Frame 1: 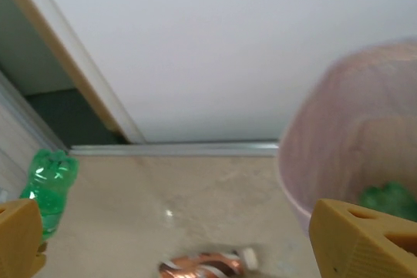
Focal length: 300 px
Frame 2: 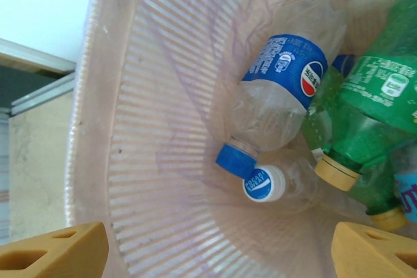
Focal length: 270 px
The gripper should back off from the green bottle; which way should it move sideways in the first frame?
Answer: Right.
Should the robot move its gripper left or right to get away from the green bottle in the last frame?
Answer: Left.
